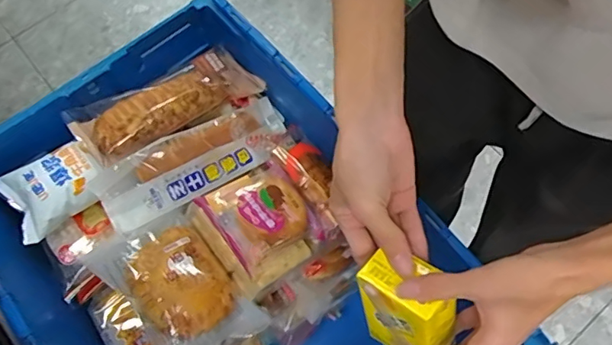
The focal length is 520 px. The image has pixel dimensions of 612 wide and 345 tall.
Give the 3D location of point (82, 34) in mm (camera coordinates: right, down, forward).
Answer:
(-638, -394, 1487)

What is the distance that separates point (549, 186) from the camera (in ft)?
1.790

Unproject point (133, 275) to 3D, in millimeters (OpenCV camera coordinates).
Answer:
(-193, 116, 584)

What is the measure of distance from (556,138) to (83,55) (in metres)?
1.357

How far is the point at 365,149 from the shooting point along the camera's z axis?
1.258 ft

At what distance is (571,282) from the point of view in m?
0.352

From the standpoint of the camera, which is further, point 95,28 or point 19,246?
point 95,28

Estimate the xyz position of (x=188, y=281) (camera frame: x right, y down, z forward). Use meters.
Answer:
(-0.130, 0.120, 0.573)

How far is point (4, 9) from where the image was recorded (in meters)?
1.504

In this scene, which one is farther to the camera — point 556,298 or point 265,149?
point 265,149

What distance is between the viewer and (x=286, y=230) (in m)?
0.587

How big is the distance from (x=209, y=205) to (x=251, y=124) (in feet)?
0.458

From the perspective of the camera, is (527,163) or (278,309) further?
(278,309)

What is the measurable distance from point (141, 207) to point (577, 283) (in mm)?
452

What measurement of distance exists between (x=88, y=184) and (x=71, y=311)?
0.520 ft

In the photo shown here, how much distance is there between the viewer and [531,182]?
0.578 metres

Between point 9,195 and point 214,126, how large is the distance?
0.848ft

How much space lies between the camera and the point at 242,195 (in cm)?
58.6

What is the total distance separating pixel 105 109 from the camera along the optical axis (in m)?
0.632

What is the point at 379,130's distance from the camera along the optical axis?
0.386 metres

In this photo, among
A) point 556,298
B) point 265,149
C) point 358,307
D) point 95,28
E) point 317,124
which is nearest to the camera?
point 556,298

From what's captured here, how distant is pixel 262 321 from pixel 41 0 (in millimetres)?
1350

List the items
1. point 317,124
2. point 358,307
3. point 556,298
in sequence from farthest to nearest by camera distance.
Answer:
point 358,307 > point 317,124 > point 556,298
